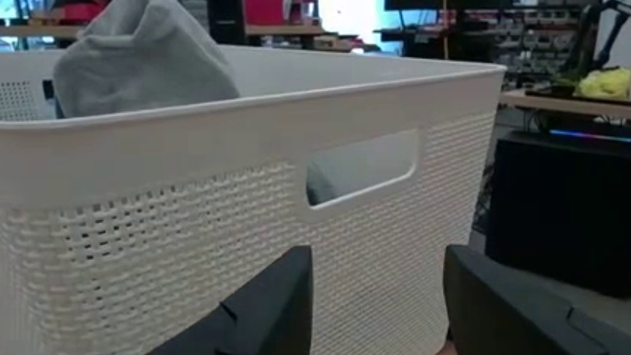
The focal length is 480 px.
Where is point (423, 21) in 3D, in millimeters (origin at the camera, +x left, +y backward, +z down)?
(-621, -2721, -898)

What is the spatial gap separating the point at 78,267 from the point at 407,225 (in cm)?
17.8

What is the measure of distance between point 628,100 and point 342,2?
12.580ft

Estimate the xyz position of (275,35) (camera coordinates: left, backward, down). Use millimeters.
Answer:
(251, -3005, -888)

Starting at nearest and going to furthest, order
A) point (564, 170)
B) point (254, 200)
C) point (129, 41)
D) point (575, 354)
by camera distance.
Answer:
point (575, 354), point (254, 200), point (129, 41), point (564, 170)

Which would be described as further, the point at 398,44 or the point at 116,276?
the point at 398,44

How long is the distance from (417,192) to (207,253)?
136mm

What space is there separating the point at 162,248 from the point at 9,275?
0.06 meters

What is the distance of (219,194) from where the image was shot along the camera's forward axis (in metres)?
0.18

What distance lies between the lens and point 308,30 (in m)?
3.20

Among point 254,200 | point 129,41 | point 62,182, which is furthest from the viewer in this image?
point 129,41

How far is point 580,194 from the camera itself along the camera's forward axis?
189.9 centimetres

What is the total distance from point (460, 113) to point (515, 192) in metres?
1.94

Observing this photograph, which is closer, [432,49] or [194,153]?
[194,153]

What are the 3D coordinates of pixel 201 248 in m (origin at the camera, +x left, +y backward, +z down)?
(0.042, -0.179, 0.027)

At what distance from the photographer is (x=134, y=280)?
164 millimetres

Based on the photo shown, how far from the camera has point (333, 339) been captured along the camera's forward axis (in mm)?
258

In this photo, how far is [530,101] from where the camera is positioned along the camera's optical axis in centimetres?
157.9

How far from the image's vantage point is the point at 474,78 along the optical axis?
0.27 metres

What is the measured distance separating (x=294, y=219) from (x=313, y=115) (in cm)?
4.6

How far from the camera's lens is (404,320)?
309mm

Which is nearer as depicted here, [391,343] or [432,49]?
[391,343]

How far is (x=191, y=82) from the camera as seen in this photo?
286mm
